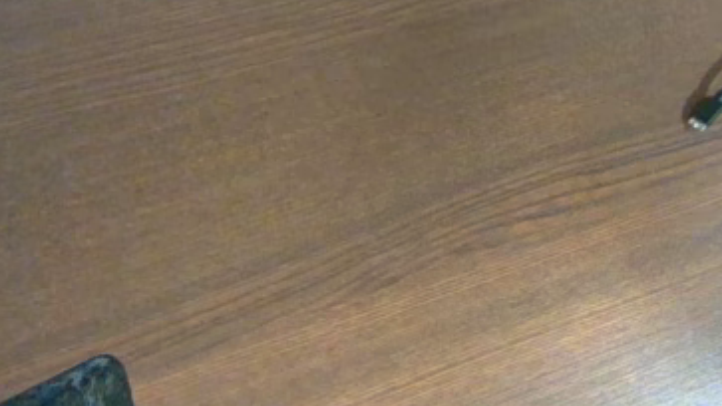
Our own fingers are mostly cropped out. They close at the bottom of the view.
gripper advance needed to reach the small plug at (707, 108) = 38.1 centimeters
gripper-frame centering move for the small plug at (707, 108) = right 18.7 centimeters; down 9.8 centimeters
